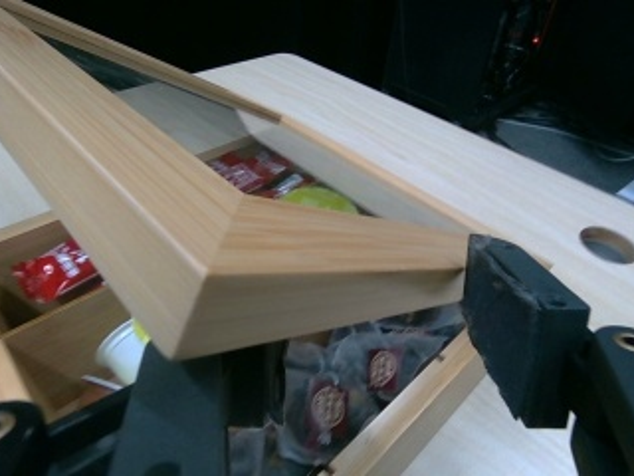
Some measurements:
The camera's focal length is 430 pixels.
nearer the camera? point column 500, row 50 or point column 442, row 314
Between point column 500, row 50 and point column 442, row 314, the lens is nearest to point column 442, row 314.

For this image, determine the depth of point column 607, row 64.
Along the camera's viewing axis, point column 607, row 64 is 1.61 metres out.

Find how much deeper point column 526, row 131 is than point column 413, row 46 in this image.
The depth of point column 526, row 131 exceeds that of point column 413, row 46 by 0.28 metres.

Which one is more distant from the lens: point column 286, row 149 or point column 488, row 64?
In this photo, of point column 286, row 149 and point column 488, row 64, the more distant one is point column 488, row 64.

